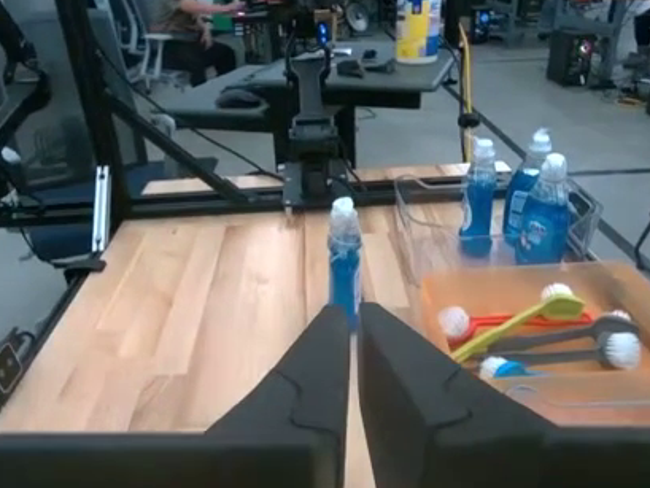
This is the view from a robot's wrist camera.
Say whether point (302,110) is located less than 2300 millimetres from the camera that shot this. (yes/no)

Yes.

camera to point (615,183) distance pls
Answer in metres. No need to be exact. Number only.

2.98

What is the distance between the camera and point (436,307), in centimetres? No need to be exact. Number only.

64

